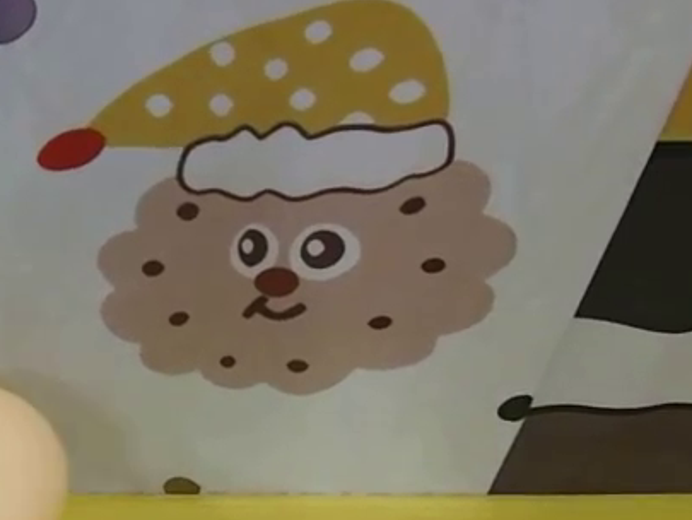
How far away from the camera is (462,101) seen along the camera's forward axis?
1.642 ft

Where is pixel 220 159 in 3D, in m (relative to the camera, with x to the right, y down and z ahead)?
(-0.073, -0.066, 0.486)

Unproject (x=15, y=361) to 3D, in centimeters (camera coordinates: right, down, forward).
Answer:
(-24.0, 7.8, 55.7)

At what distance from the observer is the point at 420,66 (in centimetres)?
48.0

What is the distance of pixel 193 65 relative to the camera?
448 mm

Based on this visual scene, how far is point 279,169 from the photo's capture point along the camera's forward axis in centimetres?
50.1

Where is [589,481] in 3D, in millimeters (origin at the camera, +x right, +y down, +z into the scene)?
(205, 212, 751)

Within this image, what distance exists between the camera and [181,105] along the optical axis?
1.509 feet

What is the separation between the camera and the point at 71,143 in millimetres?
462

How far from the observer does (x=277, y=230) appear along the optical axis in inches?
20.97

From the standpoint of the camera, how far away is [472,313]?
607 mm

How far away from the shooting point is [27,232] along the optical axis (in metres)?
0.491
